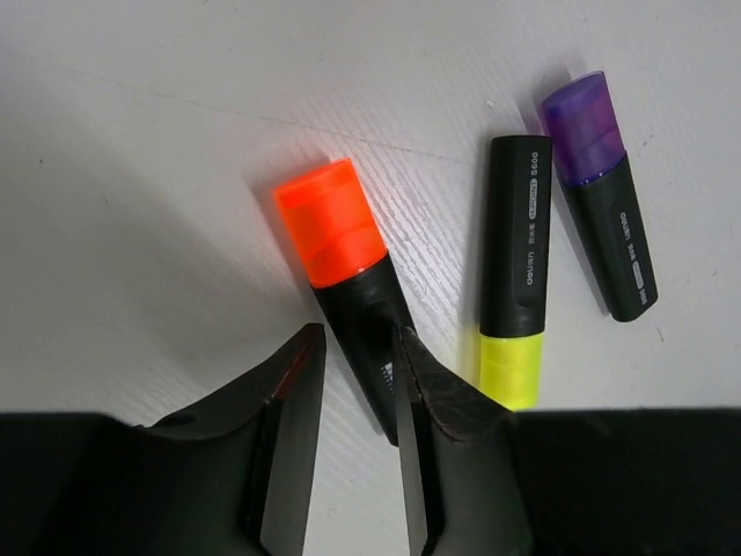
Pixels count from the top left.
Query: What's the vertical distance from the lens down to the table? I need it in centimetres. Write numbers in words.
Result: Fourteen centimetres
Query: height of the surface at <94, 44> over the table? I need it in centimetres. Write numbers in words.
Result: Zero centimetres
